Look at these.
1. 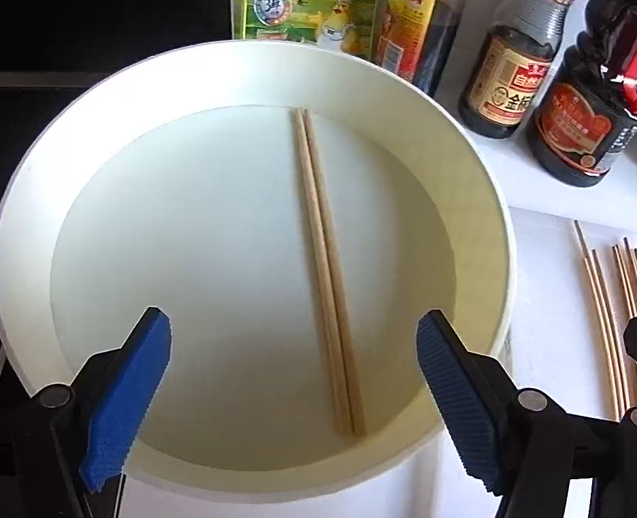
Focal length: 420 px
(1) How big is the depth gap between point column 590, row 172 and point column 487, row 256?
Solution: 10.3 centimetres
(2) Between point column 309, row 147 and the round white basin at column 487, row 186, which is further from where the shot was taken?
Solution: point column 309, row 147
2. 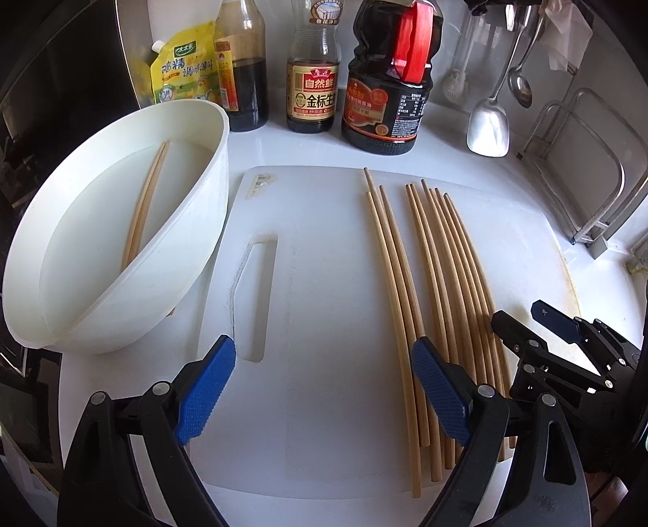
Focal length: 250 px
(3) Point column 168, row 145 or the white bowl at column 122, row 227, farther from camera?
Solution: point column 168, row 145
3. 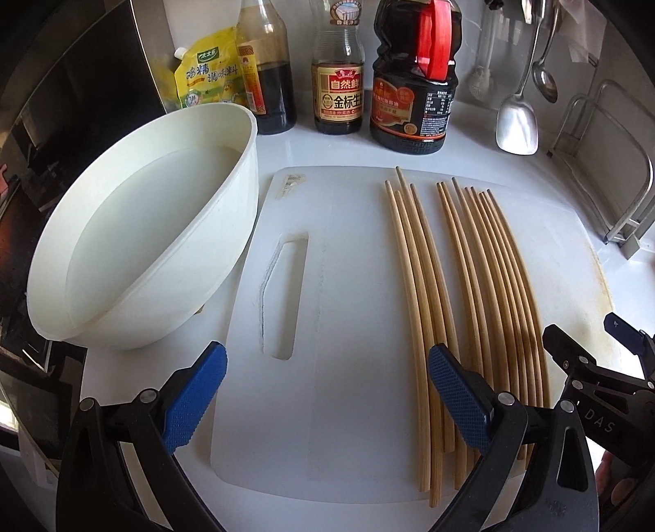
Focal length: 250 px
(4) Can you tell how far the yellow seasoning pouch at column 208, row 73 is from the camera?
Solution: 25.7 centimetres
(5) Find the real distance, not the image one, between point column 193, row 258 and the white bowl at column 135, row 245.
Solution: 12.1 centimetres
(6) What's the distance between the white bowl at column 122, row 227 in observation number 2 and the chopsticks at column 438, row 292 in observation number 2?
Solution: 27.4 centimetres
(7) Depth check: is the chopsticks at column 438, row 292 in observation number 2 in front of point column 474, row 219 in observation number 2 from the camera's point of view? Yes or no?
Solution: yes
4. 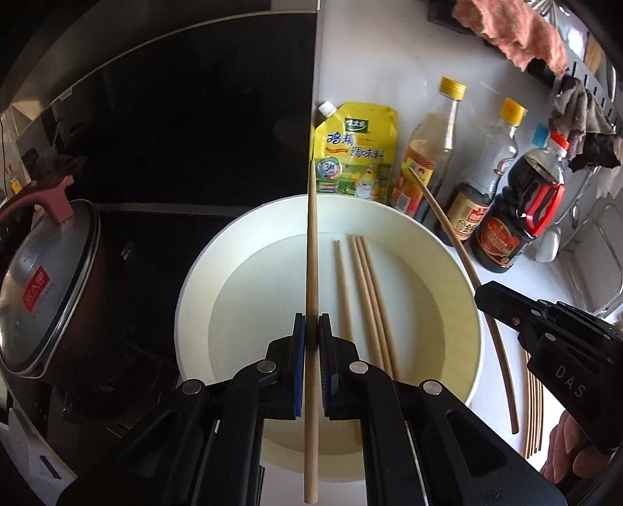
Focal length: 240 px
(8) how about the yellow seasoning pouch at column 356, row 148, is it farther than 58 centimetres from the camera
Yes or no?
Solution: no
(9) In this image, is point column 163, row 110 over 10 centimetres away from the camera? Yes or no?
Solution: yes
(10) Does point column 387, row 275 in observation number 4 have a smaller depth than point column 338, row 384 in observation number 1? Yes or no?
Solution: no
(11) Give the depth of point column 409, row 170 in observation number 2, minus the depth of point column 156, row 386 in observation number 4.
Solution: 10.0 centimetres
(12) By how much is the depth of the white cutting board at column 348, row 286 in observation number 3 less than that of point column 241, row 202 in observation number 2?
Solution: 3.8 centimetres
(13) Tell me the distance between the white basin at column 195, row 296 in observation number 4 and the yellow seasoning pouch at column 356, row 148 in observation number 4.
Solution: 29.6 centimetres
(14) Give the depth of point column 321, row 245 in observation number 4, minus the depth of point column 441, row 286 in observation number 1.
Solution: 4.4 centimetres
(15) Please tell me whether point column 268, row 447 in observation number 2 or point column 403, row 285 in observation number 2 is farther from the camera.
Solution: point column 403, row 285 in observation number 2
